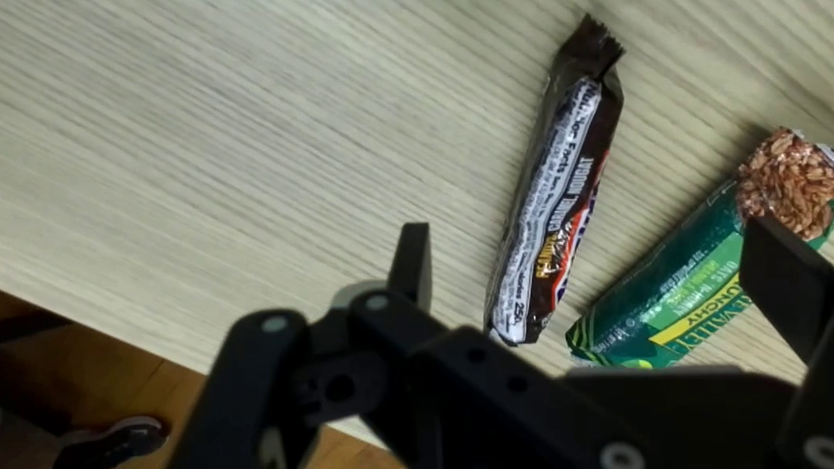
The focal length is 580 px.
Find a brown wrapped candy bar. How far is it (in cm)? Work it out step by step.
Position in the image: (556, 199)
Edges: (521, 172), (597, 194)
Apparent size = sqrt((597 - 521)^2 + (194 - 172)^2) = 79 px
True size ≈ 2.9 cm
Depth = focal length * true size / apparent size = 580 * 2.9 / 79 = 21.3 cm
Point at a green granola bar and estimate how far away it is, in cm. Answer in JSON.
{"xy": [672, 287], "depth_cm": 22.6}
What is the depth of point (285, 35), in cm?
20.5
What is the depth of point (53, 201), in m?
0.243
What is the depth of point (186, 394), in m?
1.363
